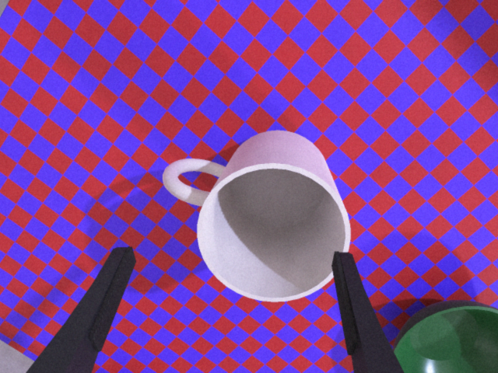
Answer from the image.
Work out how far the gripper fingertips are from the bowl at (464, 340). (in cm) Answer in a sentence.
Right now, the bowl is 32.4 centimetres from the gripper tips.

Distance of the mug from the gripper fingertips in cm? Answer in a sentence.
From the end effector fingertips to the mug it is 18.0 centimetres.

lateral delta fingertips to the surface at (382, 61)
(in cm) Answer in a sentence.
The side offset from the fingertips to the surface at (382, 61) works out to 10.2 centimetres right.

sideways offset the surface at (185, 79) vs gripper
(in cm) Answer in a sentence.
Centering the tool tip on the surface at (185, 79) calls for a sideways translation of 5.4 centimetres left.

Measure the sideways offset of the surface at (29, 207) from the jaws. (in cm) Answer in a sentence.
Taken left-right from the claw, the surface at (29, 207) is located 21.0 centimetres left.

